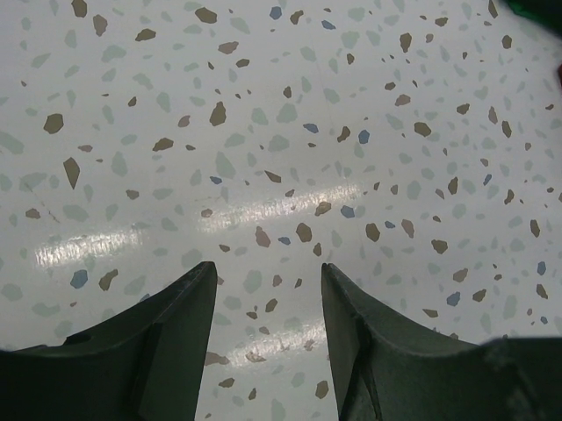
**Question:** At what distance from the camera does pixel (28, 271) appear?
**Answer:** 27.3 centimeters or so.

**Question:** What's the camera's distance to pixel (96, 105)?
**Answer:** Its depth is about 30.1 centimeters.

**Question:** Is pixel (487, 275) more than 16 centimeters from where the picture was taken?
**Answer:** yes

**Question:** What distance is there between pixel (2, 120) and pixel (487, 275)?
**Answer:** It's about 48.5 centimeters.

